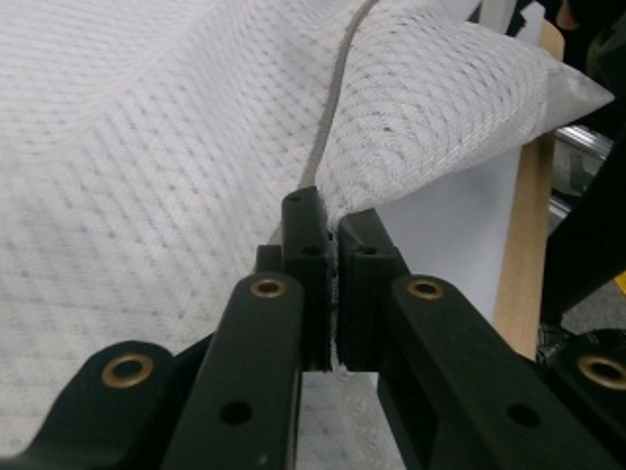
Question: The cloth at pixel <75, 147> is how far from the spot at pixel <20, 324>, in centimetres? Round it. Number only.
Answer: 6

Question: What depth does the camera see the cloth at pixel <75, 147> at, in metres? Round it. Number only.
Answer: 0.15

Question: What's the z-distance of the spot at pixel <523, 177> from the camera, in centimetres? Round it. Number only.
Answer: 24

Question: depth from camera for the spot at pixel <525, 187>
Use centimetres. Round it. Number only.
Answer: 23

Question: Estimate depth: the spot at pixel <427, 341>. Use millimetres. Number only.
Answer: 64

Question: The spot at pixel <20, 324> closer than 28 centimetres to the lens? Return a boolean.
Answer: True

